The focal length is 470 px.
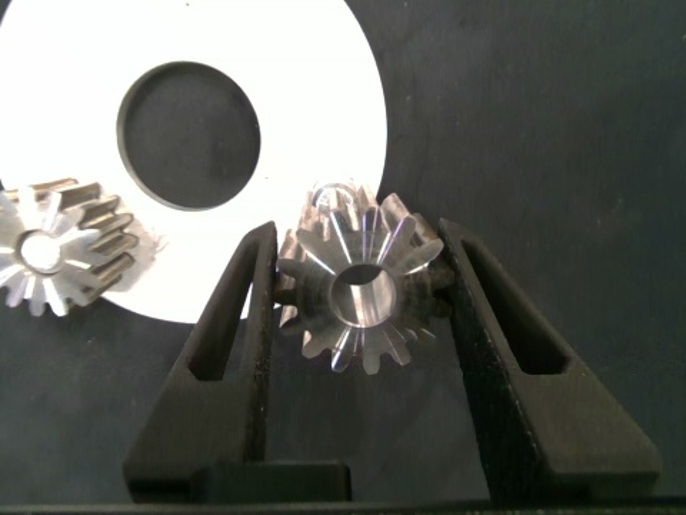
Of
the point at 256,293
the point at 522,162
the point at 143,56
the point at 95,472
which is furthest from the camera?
the point at 95,472

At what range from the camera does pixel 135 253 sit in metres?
0.167

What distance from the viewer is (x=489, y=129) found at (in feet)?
0.554

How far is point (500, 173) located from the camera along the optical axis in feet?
0.568

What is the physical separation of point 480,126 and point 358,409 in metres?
0.123

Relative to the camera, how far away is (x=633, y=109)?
0.556 feet

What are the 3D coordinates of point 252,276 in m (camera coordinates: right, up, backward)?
(-0.020, -0.004, -0.102)

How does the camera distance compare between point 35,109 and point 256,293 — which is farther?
point 35,109

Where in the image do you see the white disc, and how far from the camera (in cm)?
[67,86], 15.0 cm

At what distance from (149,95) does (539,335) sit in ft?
0.478

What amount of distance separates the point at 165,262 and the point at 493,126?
0.424 ft

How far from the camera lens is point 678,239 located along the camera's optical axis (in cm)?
18.3

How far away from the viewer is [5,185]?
157 millimetres

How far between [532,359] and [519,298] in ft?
0.040

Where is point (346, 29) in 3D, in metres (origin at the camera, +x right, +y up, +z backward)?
(0.001, 0.075, -0.152)

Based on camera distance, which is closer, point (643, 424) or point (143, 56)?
point (143, 56)

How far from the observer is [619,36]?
0.535 ft

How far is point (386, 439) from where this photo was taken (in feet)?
0.662
